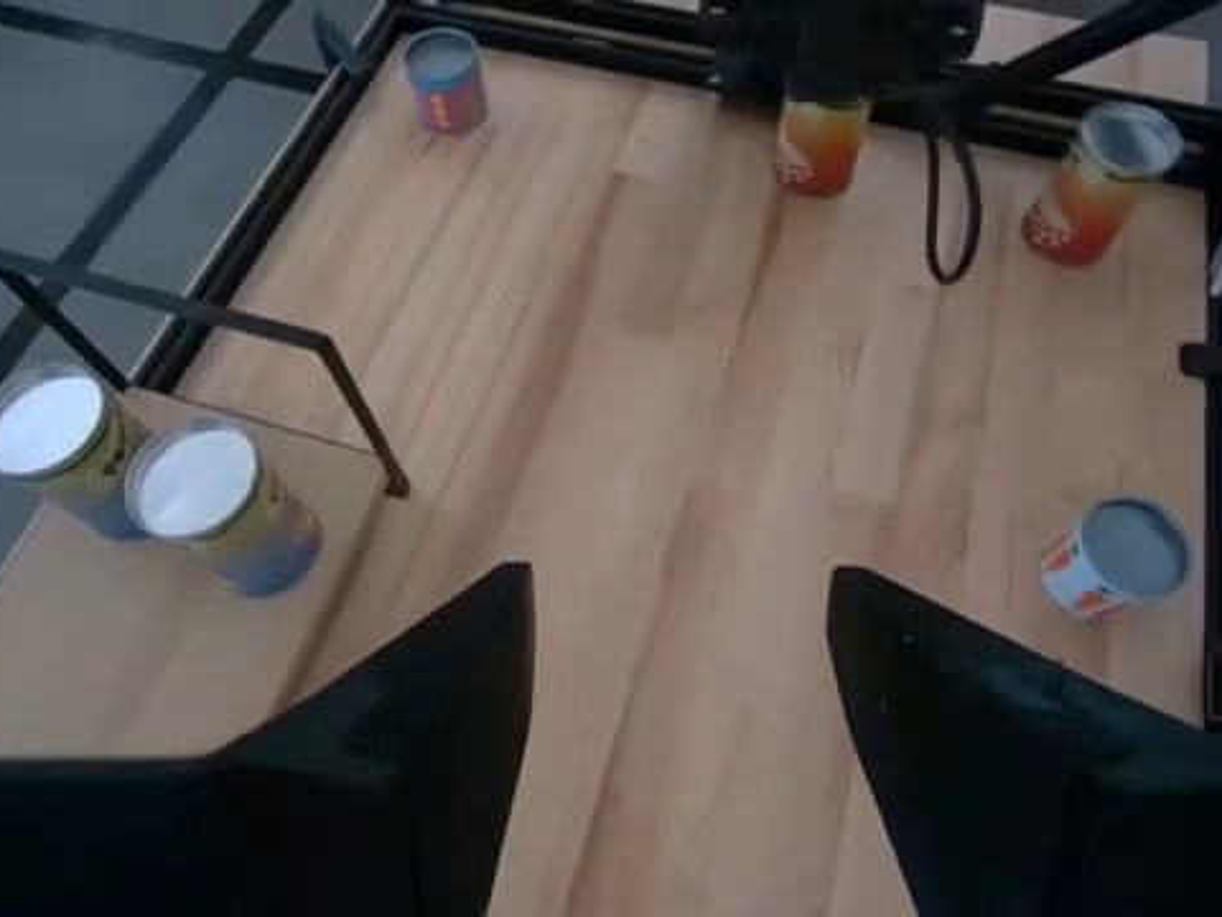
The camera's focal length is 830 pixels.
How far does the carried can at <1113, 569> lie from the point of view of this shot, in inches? 18.9 in
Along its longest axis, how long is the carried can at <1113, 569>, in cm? 8.2 cm
